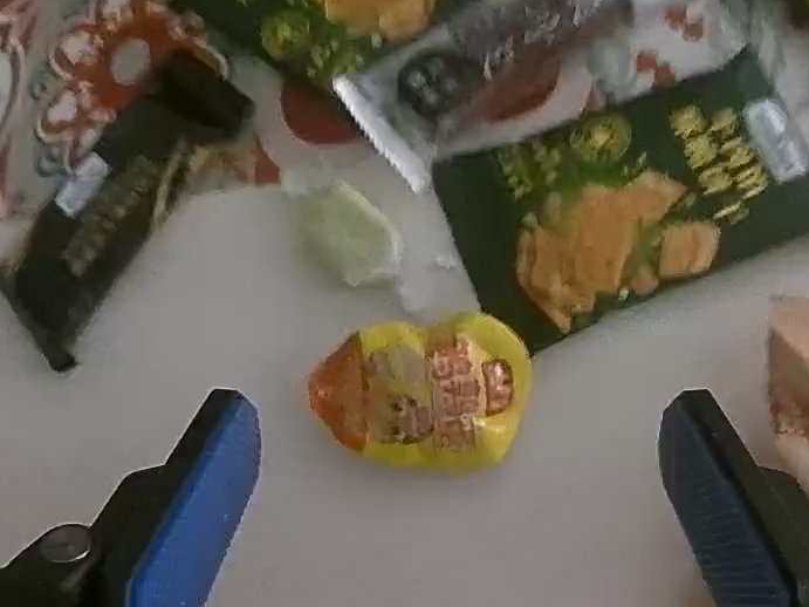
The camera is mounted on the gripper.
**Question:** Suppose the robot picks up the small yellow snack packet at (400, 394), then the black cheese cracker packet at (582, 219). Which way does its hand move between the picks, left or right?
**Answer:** right

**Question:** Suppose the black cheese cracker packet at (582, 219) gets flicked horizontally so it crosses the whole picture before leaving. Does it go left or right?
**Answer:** left

